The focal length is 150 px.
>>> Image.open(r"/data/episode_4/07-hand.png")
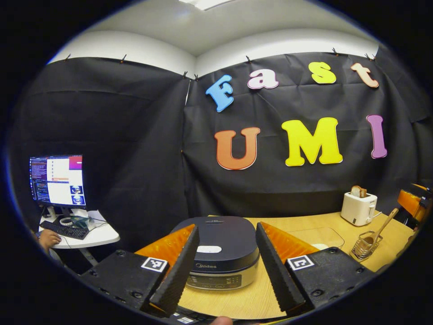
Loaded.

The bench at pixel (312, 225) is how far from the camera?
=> 508 mm
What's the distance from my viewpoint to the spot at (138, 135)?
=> 832 mm
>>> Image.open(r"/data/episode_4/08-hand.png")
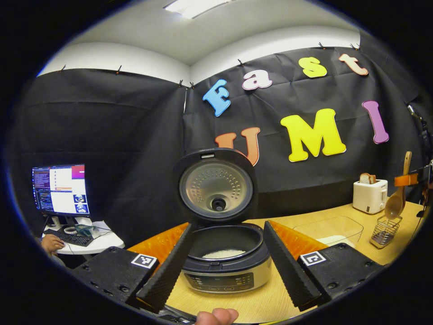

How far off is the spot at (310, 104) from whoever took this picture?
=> 596 mm
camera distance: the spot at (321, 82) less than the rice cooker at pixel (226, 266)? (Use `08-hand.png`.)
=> No
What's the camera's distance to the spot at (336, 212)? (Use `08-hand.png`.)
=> 479 mm
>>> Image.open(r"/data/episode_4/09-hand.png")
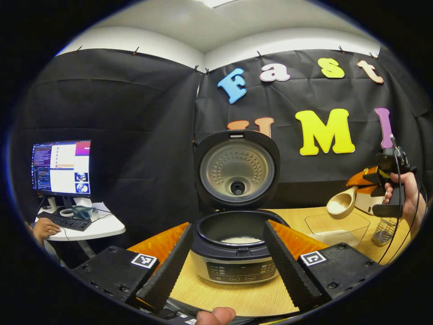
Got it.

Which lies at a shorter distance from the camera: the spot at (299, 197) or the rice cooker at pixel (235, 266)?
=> The rice cooker at pixel (235, 266)
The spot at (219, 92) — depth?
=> 995 mm
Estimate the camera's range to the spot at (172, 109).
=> 932 mm
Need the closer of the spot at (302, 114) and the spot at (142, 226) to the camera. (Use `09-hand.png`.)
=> The spot at (302, 114)
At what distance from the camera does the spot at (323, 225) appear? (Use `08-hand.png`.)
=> 410 mm
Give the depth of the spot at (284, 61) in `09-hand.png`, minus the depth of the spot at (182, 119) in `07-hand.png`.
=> -394 mm
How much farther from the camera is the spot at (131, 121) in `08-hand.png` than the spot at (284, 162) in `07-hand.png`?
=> 109 mm
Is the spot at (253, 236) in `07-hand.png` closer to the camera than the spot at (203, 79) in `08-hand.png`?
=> Yes
